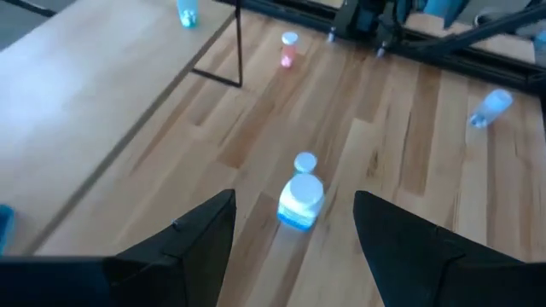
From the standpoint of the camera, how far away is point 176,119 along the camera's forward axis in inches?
17.80

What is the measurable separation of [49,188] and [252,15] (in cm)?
53.5

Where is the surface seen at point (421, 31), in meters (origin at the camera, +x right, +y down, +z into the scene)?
(0.306, -0.260, 0.570)

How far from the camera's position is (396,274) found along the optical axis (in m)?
0.078

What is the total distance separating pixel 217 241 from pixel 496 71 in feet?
2.188

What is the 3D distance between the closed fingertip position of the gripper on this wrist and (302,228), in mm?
260

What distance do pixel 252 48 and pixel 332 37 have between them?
16.8 cm

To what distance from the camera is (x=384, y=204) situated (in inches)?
3.61

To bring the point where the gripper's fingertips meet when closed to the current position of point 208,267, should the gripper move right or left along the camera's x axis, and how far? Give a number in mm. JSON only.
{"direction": "left", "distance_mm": 28}

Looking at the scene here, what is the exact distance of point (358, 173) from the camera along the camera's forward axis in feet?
1.373

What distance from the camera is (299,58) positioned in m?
0.547

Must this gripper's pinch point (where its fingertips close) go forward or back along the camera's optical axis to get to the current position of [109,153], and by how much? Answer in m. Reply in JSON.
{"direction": "forward", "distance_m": 0.136}

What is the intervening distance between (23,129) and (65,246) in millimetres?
166

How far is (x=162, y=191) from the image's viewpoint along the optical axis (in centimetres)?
38.6

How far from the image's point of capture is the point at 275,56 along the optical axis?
1.793ft

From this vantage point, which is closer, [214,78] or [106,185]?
[106,185]

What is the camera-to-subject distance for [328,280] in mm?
338

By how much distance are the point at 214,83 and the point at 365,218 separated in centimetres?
45.3

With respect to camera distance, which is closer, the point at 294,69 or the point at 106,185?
the point at 106,185

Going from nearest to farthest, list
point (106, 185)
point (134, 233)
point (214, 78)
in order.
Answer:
1. point (134, 233)
2. point (106, 185)
3. point (214, 78)

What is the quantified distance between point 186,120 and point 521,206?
0.529 meters

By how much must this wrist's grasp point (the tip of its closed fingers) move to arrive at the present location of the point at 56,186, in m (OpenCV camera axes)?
(-0.191, 0.006, 0.117)

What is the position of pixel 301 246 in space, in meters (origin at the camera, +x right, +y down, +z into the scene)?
(0.034, 0.117, 0.358)

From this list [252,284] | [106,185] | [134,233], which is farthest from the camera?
[106,185]

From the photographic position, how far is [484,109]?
45.6 centimetres

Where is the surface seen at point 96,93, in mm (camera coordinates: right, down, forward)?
(-182, -64, 280)

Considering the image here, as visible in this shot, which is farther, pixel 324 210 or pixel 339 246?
pixel 324 210
